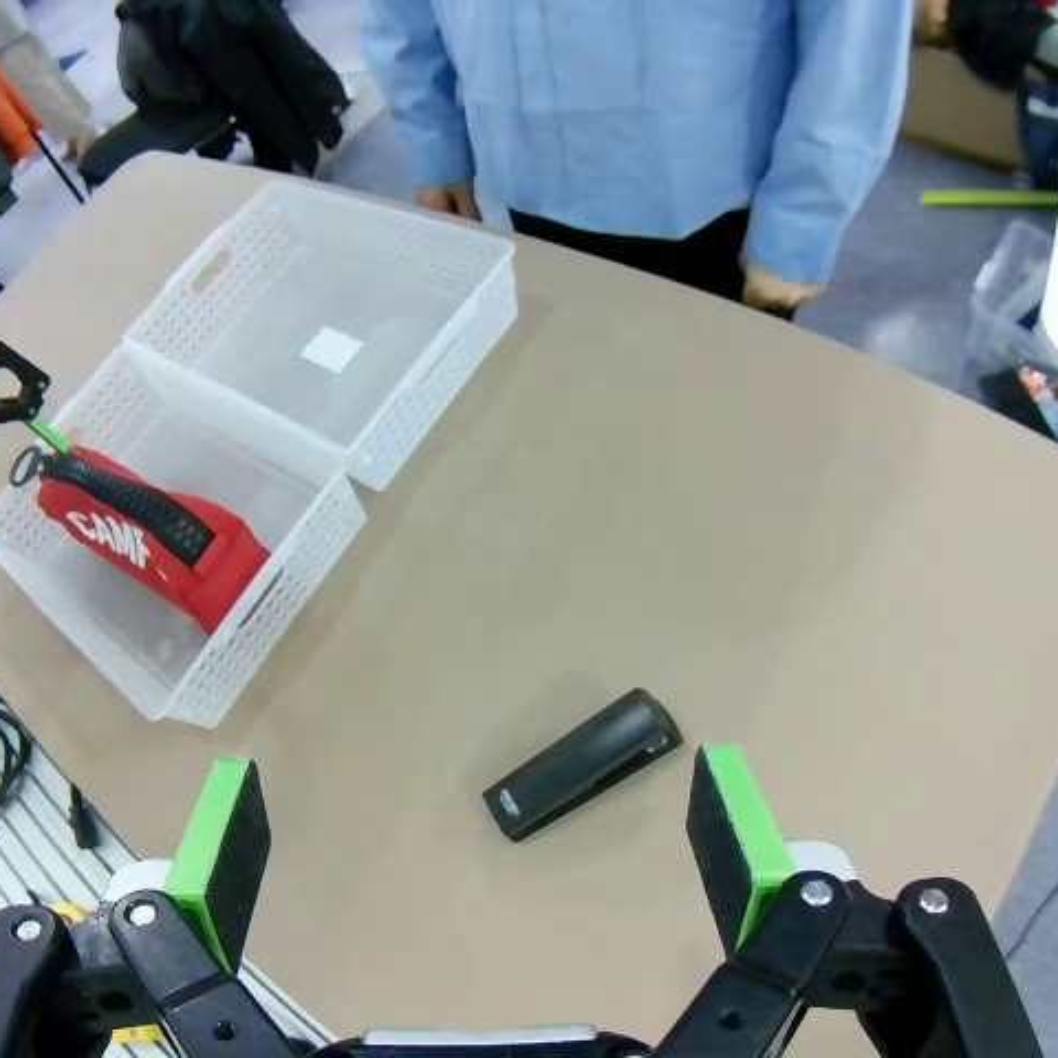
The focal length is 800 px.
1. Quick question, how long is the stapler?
116 millimeters
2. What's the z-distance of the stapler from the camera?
425 millimeters
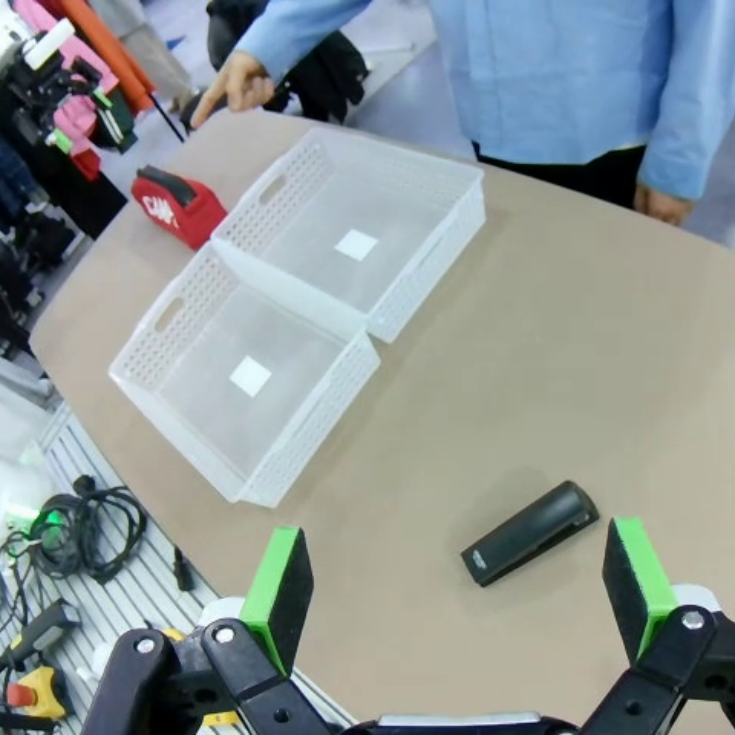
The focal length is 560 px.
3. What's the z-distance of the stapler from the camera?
425 millimeters
